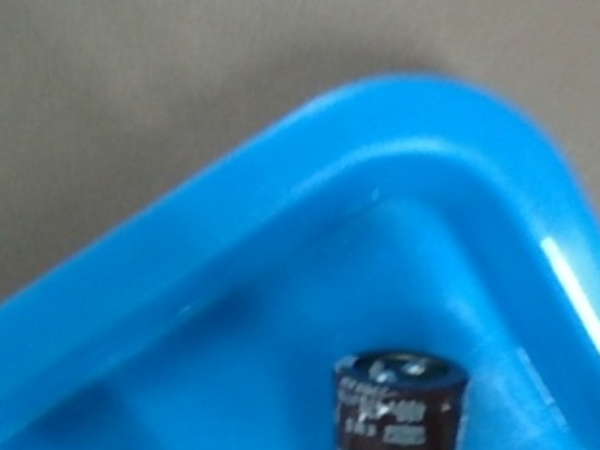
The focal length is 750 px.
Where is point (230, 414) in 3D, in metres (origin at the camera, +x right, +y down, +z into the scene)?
(-0.016, 0.044, 0.173)

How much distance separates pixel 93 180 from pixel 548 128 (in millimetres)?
101

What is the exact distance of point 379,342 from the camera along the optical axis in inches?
6.68

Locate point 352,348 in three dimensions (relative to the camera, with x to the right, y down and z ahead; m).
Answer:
(0.012, 0.028, 0.170)

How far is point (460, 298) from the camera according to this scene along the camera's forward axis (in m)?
0.17

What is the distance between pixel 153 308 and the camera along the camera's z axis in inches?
5.85

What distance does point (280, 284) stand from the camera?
6.65 inches

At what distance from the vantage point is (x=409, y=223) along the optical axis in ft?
0.54

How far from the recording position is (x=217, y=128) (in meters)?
0.17

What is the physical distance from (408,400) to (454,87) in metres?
0.06

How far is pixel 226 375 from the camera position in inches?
6.76

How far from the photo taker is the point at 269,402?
17.2 centimetres

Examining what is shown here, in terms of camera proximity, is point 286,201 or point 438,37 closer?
point 286,201

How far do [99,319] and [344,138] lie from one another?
5.6 cm

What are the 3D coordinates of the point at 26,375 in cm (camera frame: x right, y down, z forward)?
(-5.1, 2.8, 14.4)

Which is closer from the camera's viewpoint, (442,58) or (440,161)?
(440,161)

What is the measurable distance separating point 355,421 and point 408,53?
80 mm

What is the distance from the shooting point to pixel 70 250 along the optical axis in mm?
173

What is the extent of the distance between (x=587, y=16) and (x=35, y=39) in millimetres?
117

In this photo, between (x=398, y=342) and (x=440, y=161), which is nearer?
(x=440, y=161)

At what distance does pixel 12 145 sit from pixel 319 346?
78mm
